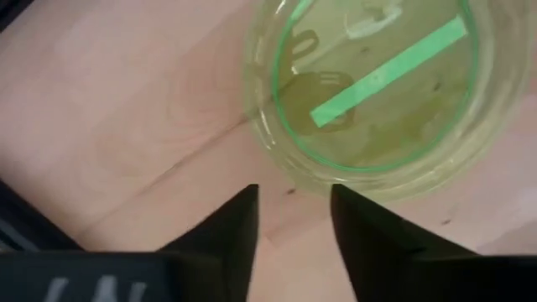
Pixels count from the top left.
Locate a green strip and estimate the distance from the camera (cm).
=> (388, 71), 15.4 centimeters
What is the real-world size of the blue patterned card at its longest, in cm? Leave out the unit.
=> Not visible
